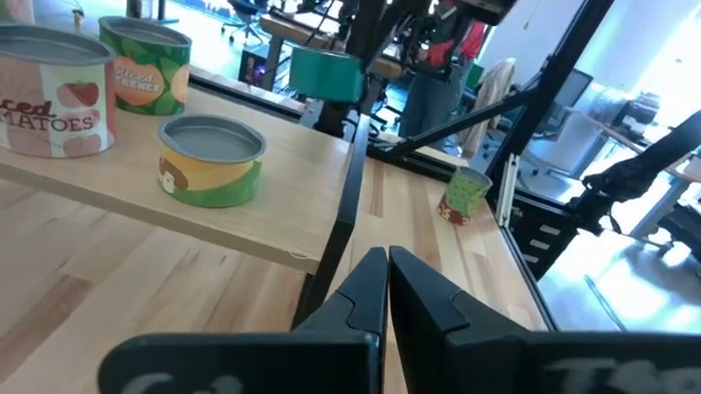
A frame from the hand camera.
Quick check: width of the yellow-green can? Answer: Roughly 2.3in
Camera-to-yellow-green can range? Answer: Roughly 8.0in
